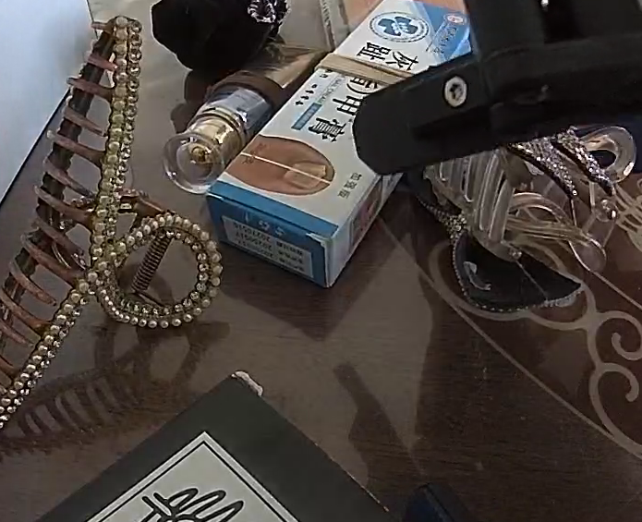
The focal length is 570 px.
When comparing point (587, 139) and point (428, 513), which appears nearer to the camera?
point (428, 513)

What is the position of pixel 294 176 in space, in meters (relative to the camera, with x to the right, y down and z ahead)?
(-0.007, -0.024, 0.164)

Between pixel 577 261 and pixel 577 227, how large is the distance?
3.1 cm

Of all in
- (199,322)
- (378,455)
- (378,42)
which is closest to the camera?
(378,455)

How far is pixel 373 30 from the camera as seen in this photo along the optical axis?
216mm

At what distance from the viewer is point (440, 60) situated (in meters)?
0.20

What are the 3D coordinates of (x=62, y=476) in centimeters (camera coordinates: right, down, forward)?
(-6.2, 5.3, 12.2)

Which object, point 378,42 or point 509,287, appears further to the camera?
point 378,42

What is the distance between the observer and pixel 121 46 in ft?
0.36

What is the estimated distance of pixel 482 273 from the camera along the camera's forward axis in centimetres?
17.0

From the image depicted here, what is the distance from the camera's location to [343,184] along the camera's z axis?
162mm

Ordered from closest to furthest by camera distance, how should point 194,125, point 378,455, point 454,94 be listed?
point 454,94
point 378,455
point 194,125

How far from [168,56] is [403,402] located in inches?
8.68

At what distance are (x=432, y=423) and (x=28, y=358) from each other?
101 mm

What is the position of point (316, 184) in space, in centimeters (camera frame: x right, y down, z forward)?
(-0.1, -2.2, 16.2)

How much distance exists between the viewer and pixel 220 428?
0.10 m

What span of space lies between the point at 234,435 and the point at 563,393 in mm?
98

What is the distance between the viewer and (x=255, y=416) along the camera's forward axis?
0.326 ft

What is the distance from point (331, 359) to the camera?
0.15 m

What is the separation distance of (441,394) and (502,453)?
23 millimetres

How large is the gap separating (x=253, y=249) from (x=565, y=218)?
0.09 metres

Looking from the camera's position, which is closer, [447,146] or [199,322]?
[447,146]

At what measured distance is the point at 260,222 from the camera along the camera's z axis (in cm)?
15.9
